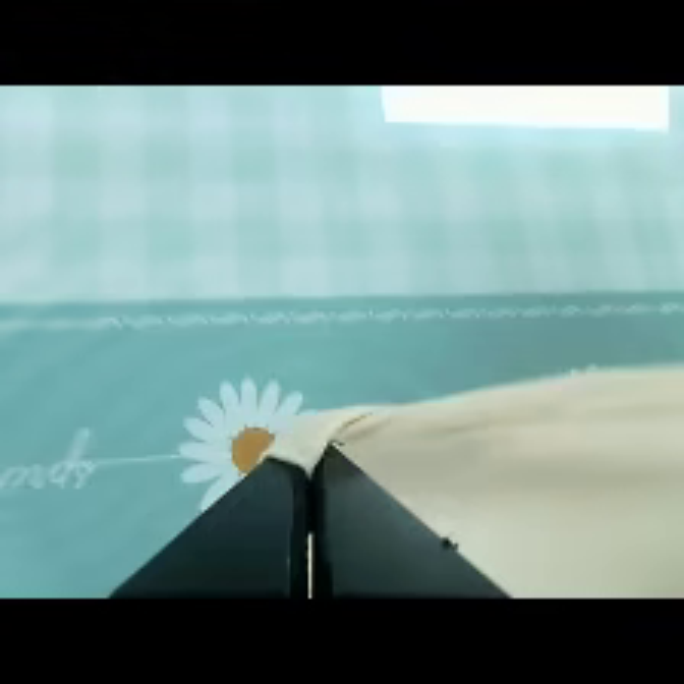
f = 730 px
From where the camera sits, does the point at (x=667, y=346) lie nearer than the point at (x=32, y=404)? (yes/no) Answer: No
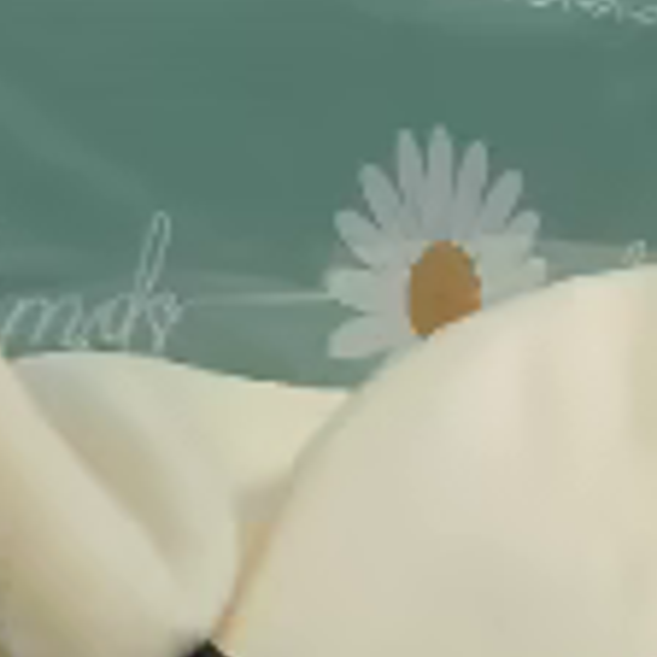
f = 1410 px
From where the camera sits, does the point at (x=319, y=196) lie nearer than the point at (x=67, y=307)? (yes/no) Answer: No
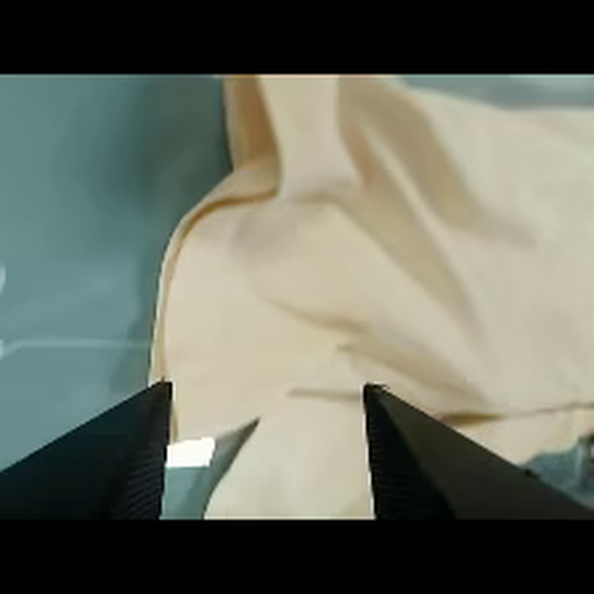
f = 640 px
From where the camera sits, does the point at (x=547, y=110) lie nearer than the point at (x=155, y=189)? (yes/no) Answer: No
